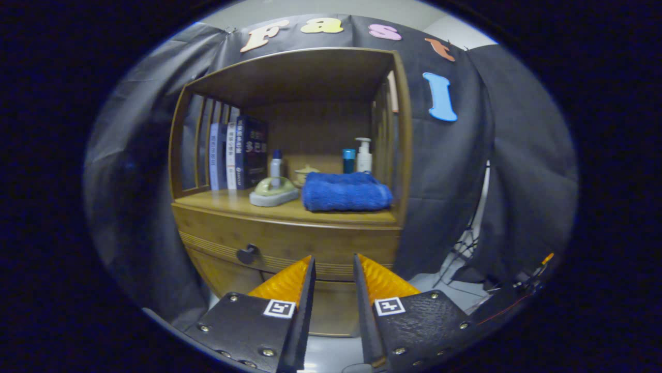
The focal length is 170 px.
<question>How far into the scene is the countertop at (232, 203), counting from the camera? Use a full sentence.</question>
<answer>In camera coordinates, the countertop at (232, 203) has a depth of 33.4 cm.</answer>
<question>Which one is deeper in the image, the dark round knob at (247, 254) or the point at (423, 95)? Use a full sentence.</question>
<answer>Comparing how far the point at (423, 95) and the dark round knob at (247, 254) are from the camera, the farther is the point at (423, 95).</answer>
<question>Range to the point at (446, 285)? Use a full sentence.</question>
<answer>The distance between the lens and the point at (446, 285) is 73.7 cm.</answer>
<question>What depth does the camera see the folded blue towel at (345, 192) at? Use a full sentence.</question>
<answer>The camera depth at the folded blue towel at (345, 192) is 29.8 cm.</answer>
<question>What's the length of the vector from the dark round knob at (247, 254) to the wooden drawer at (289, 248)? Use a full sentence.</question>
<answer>A string stretched from the dark round knob at (247, 254) to the wooden drawer at (289, 248) would measure 8.3 cm.</answer>
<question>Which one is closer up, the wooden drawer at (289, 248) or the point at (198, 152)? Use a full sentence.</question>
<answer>Measured from the camera, the closer of the wooden drawer at (289, 248) and the point at (198, 152) is the wooden drawer at (289, 248).</answer>
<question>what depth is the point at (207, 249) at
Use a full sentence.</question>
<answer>The point at (207, 249) is at a depth of 30.2 cm.</answer>
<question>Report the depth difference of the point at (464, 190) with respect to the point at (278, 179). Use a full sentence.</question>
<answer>The difference in camera distance, the point at (464, 190) minus the point at (278, 179), is 26.9 cm.</answer>
